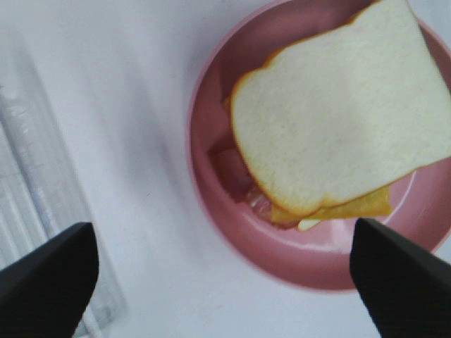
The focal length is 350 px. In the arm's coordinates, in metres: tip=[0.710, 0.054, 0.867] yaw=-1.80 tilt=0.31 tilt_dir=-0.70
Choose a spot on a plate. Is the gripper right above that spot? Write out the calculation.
Plate: pixel (311, 258)
Where the gripper would land: (196, 187)
Offset right in the picture ≈ 0.088 m
Offset up in the picture ≈ -0.059 m
Picture right, in the arm's axes = (cos(yaw), sin(yaw)) = (cos(-1.80), sin(-1.80)) = (-0.227, -0.974)
Picture up, in the arm's axes = (-sin(yaw), cos(yaw)) = (0.974, -0.227)
Move = offset right × picture right + offset up × picture up = 0.088 × (-0.227, -0.974) + (-0.059) × (0.974, -0.227) = (-0.077, -0.072) m
Target = tip + move = (0.710, 0.054) + (-0.077, -0.072) = (0.633, -0.018) m
Distance to move = √((-0.077)² + (-0.072)²) = 0.105 m
Lined up (within 0.02 m)? 0.105 ≥ 0.02, so no
